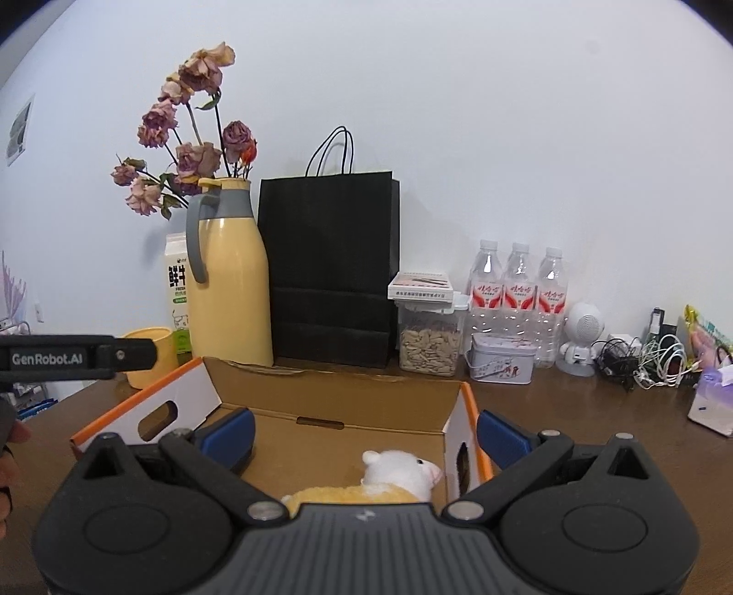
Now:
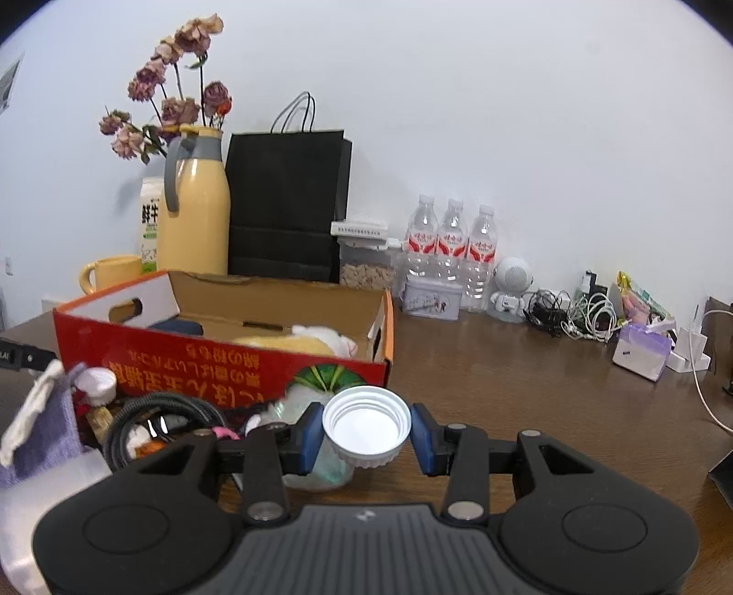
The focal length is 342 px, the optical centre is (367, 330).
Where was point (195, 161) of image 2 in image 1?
[221, 221]
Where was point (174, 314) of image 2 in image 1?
[215, 407]
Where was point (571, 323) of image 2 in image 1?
[642, 370]
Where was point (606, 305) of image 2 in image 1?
[677, 348]
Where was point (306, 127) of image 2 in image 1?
[346, 167]
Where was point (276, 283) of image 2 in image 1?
[334, 376]
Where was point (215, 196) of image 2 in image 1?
[249, 259]
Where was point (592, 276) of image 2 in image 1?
[661, 313]
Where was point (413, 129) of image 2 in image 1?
[466, 163]
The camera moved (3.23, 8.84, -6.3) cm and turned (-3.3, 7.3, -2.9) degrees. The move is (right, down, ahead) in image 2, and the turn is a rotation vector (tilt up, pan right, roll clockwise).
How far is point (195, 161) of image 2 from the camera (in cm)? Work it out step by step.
Same point in image 1: (221, 221)
Lens distortion: too large to triangulate
Depth by eye ≈ 47.5 cm
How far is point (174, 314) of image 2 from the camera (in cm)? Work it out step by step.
Same point in image 1: (215, 407)
Lens distortion: too large to triangulate
Depth by eye ≈ 44.1 cm
